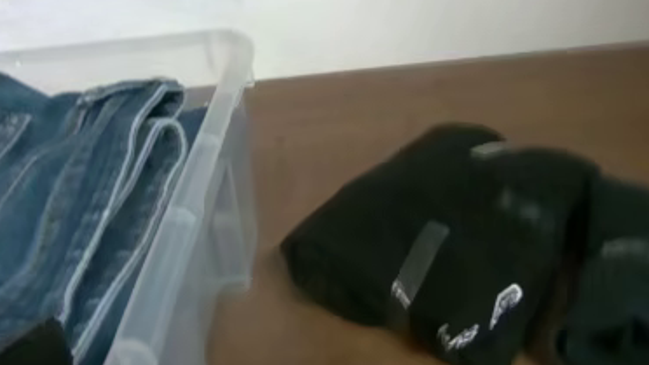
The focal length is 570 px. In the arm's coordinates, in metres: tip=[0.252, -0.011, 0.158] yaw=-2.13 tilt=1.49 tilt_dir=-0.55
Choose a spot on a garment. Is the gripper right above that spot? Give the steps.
Garment: at (466, 196)
Where the gripper would land: below the image
Offset right in the image ~ 0.061 m
Offset up in the image ~ 0.202 m
Image right, in the arm's axes = (cos(yaw), sin(yaw)) = (cos(-2.13), sin(-2.13)) = (-0.531, -0.848)
Image up, in the arm's axes = (-sin(yaw), cos(yaw)) = (0.848, -0.531)
Move = offset right * image right + offset up * image up = 0.061 * (-0.531, -0.848) + 0.202 * (0.848, -0.531) = (0.139, -0.159) m
New position = tip + move = (0.252, -0.011) + (0.139, -0.159) = (0.391, -0.170) m
Distance to move = sqrt(0.139**2 + (-0.159)**2) = 0.211 m
Lined up (within 0.02 m)? 0.211 >= 0.02, so no
